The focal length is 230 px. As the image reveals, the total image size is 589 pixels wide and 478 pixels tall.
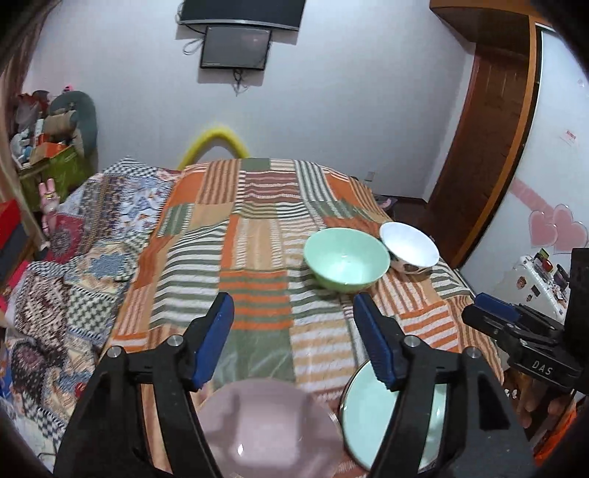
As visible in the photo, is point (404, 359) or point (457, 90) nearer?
point (404, 359)

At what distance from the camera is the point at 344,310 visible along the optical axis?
0.33 m

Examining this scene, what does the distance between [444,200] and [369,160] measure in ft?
3.08

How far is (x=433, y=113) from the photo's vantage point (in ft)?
5.13

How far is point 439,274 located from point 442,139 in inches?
82.35

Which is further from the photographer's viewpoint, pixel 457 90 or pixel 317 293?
pixel 457 90

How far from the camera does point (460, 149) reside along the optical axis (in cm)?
162.0

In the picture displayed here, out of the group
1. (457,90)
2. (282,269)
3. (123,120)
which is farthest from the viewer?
(457,90)

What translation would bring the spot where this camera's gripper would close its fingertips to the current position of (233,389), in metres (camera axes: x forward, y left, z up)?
(0.075, 0.069, -0.135)

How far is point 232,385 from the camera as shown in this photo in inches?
8.14

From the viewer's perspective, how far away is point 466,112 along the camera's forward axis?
1.44 metres

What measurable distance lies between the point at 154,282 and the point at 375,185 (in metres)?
1.95

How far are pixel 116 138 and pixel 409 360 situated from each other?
1.72 m

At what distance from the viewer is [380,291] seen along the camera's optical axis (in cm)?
37.3

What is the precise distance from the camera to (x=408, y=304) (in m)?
0.36

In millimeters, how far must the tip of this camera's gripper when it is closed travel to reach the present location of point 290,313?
211

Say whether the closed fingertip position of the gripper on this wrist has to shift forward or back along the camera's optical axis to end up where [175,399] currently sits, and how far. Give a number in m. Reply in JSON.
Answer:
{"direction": "back", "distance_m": 0.080}

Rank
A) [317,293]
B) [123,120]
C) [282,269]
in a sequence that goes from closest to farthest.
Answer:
[317,293], [282,269], [123,120]

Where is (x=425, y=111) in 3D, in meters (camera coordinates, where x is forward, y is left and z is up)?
(1.538, -1.151, 1.124)

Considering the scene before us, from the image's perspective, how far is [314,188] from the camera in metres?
0.71

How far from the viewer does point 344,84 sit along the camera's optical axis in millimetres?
1277

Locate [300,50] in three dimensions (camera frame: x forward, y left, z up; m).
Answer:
(1.063, -0.036, 1.184)

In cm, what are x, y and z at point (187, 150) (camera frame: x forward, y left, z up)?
(129.3, 70.7, 57.9)

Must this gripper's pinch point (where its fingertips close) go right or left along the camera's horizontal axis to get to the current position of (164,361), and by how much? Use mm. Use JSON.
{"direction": "left", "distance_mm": 48}

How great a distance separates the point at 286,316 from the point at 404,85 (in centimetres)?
190.0

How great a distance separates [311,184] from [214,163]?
14.26 inches

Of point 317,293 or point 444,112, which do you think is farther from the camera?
point 444,112
